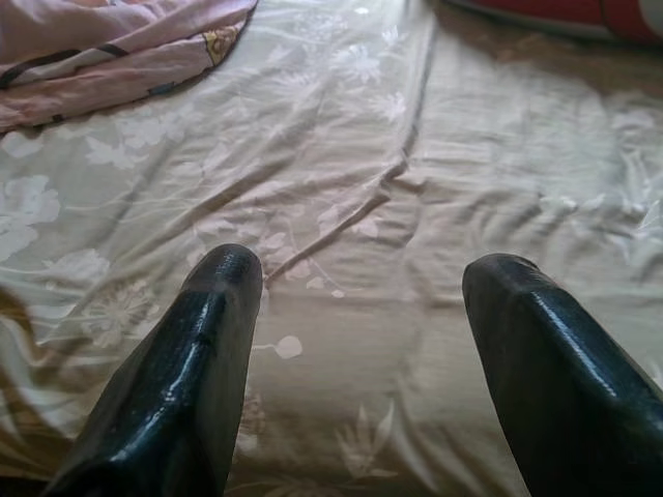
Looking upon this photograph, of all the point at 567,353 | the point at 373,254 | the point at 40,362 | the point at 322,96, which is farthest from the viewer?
the point at 322,96

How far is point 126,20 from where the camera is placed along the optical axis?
1.594ft

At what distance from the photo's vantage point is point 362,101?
0.55m

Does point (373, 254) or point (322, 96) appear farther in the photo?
point (322, 96)

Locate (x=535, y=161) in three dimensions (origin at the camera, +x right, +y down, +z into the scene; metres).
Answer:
(0.251, -0.110, 0.518)

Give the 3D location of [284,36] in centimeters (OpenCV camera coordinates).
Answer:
(-7.5, -32.0, 62.5)

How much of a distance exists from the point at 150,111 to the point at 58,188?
0.472 feet

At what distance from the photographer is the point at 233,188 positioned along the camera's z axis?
44.2 centimetres

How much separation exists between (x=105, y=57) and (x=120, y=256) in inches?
10.09

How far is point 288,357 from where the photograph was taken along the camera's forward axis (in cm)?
34.9

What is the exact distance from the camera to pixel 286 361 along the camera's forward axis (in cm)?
34.7

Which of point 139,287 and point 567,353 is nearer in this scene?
point 567,353

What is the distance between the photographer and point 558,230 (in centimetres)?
45.1

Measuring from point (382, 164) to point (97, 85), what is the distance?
341 mm

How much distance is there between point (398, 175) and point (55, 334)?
0.37 m

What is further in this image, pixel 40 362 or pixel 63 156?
pixel 63 156

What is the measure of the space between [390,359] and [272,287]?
0.12m

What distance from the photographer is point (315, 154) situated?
485 millimetres

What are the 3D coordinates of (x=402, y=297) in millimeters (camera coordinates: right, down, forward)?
(64, 46, 392)

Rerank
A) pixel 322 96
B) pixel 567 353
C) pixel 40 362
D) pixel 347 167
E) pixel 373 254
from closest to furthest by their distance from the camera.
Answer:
pixel 567 353 → pixel 40 362 → pixel 373 254 → pixel 347 167 → pixel 322 96

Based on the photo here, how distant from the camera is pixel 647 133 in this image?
22.75 inches

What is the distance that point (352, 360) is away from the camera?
352mm

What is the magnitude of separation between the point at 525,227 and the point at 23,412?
1.610 feet
